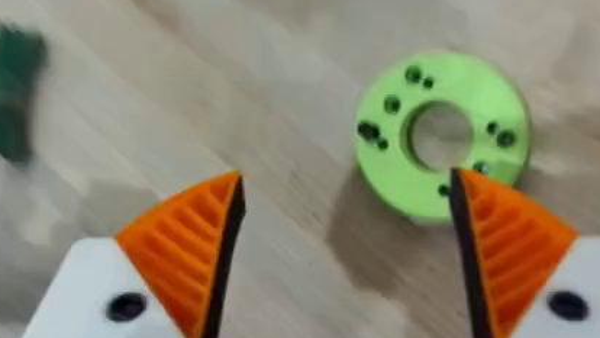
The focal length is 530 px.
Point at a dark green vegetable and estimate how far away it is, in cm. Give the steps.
Position in the image: (12, 105)
Endpoints: (7, 159), (18, 26)
Apparent span = √((18 - 7)² + (159 - 26)²) = 133 px
Physical span ≈ 9.7 cm
Distance from the camera = focal length · physical span / apparent span = 530 · 9.7 / 133 = 38.7 cm
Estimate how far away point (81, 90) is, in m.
0.381
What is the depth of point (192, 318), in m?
0.134
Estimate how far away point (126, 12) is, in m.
0.371
